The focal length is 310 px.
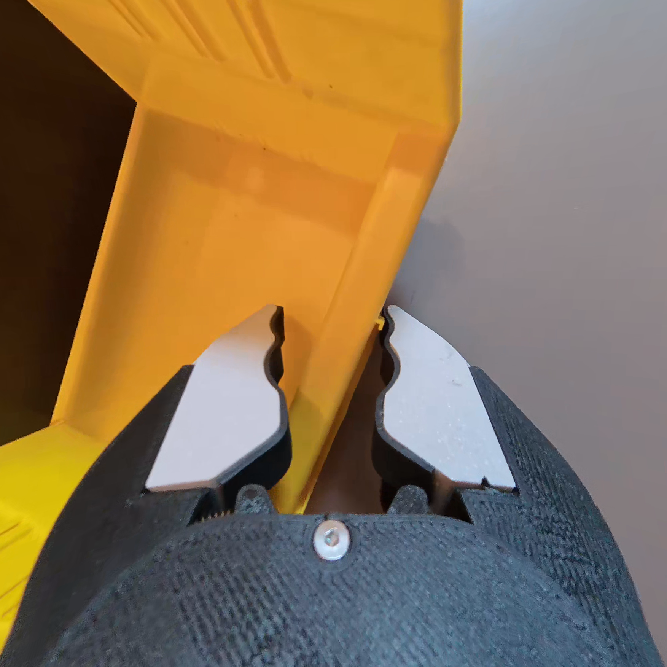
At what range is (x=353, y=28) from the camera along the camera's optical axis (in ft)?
0.22

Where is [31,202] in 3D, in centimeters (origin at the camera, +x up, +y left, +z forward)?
(5.6, 13.0, 13.2)

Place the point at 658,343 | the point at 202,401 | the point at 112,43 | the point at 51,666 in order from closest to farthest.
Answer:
the point at 51,666, the point at 202,401, the point at 112,43, the point at 658,343

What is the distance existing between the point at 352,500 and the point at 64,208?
0.20 metres

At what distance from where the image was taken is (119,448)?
0.07 m

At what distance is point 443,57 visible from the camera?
0.07 metres

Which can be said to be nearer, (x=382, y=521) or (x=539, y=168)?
(x=382, y=521)

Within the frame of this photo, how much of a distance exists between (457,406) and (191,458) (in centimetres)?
6.5

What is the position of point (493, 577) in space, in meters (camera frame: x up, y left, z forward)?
(-0.036, -0.024, 0.046)

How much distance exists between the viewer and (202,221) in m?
0.15

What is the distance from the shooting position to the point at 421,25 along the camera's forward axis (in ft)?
0.20

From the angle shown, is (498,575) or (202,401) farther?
(202,401)

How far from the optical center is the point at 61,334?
0.16 meters

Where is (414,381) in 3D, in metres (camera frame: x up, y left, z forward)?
(-0.014, -0.023, 0.087)

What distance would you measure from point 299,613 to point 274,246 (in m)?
0.13

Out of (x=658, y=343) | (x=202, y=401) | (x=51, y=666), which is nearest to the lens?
(x=51, y=666)

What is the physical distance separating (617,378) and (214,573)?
0.17 meters

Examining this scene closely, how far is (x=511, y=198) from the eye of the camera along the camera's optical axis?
0.435 ft

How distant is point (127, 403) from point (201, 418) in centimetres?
12.6

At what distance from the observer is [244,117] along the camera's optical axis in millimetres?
121

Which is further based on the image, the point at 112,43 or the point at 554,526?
the point at 112,43

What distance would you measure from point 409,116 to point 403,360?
70mm

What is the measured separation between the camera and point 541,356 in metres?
0.14
